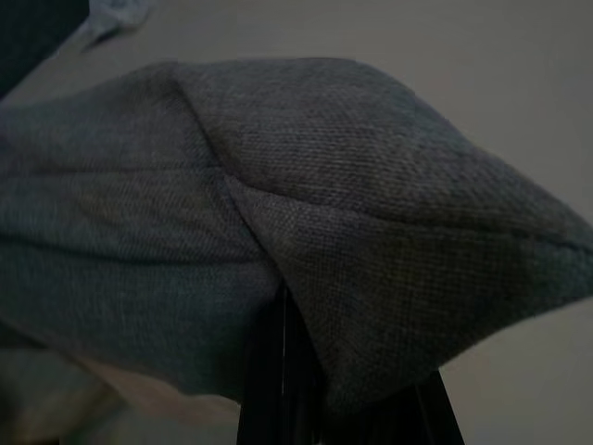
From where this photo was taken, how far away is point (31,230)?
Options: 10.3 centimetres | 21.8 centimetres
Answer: 10.3 centimetres
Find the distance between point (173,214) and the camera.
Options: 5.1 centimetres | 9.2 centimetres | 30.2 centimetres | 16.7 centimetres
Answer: 9.2 centimetres
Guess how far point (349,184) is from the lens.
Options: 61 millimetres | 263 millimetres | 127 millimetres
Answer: 61 millimetres
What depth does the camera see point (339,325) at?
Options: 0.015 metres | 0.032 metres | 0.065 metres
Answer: 0.065 metres
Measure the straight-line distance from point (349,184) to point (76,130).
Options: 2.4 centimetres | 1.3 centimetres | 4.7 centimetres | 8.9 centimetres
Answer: 8.9 centimetres
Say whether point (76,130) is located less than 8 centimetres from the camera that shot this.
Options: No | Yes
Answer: No
